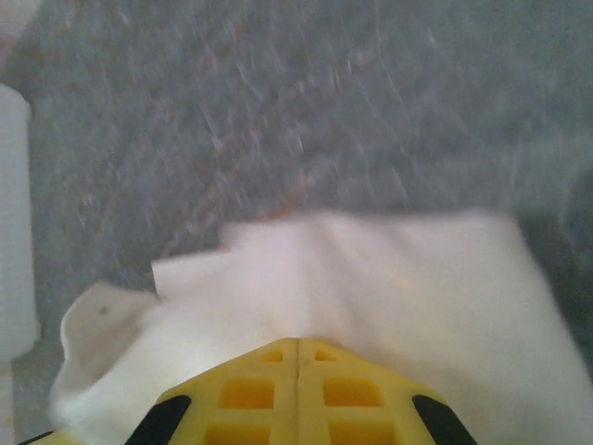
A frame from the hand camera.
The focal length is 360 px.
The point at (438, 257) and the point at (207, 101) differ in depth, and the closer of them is the point at (438, 257).
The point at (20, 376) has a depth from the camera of forty-three centimetres.
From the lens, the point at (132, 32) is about twenty-four centimetres away.
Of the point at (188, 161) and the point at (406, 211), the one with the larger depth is the point at (188, 161).
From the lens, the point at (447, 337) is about ten centimetres away.
